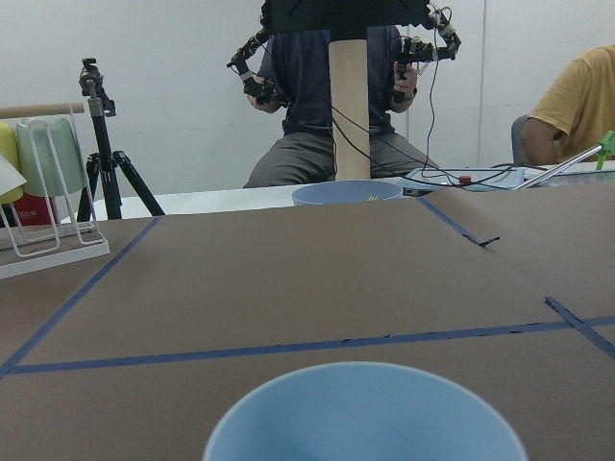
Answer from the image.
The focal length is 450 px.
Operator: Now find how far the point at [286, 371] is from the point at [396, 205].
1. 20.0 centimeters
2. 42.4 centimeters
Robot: 2. 42.4 centimeters
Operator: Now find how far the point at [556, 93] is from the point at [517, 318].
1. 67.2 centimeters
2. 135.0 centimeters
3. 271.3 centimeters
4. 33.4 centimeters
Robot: 2. 135.0 centimeters
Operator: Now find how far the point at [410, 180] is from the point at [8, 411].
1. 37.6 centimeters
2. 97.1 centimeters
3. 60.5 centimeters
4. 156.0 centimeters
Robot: 2. 97.1 centimeters
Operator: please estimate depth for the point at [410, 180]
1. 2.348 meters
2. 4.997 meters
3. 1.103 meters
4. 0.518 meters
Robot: 3. 1.103 meters
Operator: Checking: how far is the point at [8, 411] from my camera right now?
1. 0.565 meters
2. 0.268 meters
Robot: 2. 0.268 meters
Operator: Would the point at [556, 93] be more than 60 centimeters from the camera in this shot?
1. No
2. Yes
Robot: 2. Yes
